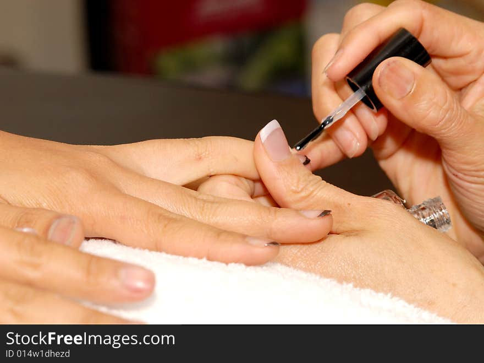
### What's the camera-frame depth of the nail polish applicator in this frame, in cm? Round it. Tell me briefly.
Its depth is about 35 cm.

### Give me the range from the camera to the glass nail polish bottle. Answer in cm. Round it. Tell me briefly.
It's 33 cm away.

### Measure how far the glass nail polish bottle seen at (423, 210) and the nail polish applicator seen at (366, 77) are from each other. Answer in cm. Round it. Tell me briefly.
I'd say 6 cm.

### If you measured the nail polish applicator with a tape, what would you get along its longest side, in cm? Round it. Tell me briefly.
Roughly 7 cm.

